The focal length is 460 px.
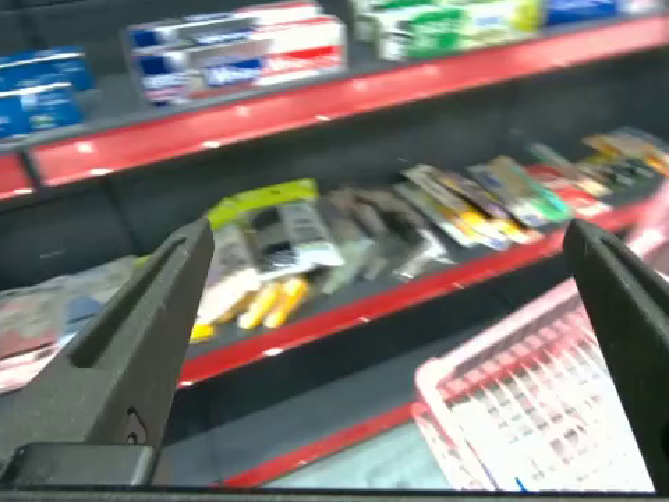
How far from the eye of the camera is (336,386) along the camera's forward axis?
1122mm

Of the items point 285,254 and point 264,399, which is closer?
point 285,254

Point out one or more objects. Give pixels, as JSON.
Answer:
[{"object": "pink cart", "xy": [534, 398]}]

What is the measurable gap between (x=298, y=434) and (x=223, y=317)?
1.339 ft

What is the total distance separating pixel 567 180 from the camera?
3.379 feet

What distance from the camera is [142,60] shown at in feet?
1.589

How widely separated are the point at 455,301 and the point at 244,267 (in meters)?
0.661

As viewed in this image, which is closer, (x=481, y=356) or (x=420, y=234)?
(x=481, y=356)

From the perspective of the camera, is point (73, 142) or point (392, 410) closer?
point (73, 142)

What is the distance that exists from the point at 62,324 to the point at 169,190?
29.7 centimetres

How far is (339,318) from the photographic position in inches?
32.81

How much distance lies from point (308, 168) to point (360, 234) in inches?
7.50

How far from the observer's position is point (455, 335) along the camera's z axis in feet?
3.901

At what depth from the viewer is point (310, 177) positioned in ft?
3.215

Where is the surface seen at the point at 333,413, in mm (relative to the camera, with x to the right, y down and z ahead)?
(-7, 384, 1083)

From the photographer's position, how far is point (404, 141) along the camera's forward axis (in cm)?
101.0

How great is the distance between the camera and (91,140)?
0.489 meters

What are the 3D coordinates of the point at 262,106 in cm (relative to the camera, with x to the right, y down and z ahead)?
(-8.5, -16.5, 53.1)
